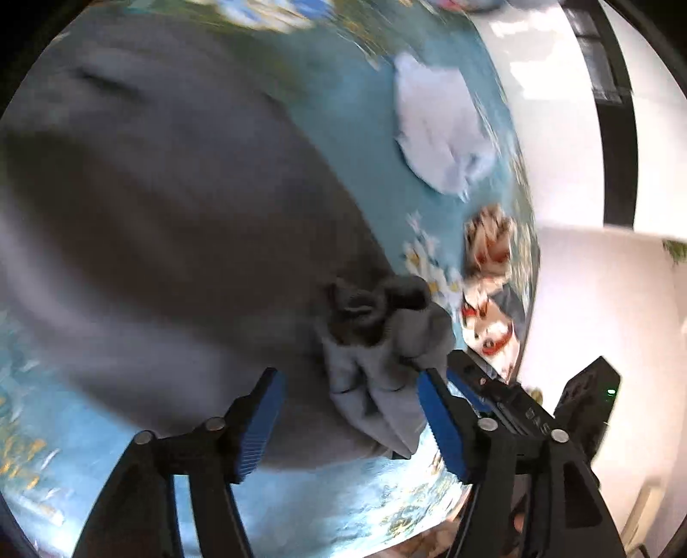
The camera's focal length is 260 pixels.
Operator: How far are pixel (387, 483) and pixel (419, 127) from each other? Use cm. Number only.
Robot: 53.0
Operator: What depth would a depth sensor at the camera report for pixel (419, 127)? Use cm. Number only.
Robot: 27.6
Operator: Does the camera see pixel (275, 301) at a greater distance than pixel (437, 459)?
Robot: No.
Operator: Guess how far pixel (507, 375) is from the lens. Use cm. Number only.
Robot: 48.6
